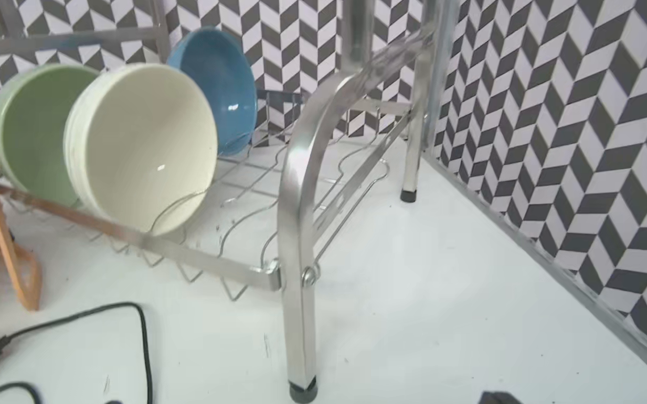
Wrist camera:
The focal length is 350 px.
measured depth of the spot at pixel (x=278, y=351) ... 214 mm
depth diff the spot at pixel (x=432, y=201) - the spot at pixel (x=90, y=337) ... 170 mm
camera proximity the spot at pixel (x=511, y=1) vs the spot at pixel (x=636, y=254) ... the spot at pixel (x=636, y=254)
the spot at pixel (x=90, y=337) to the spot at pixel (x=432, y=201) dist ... 314 mm
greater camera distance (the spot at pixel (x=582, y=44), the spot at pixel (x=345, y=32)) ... the spot at pixel (x=582, y=44)
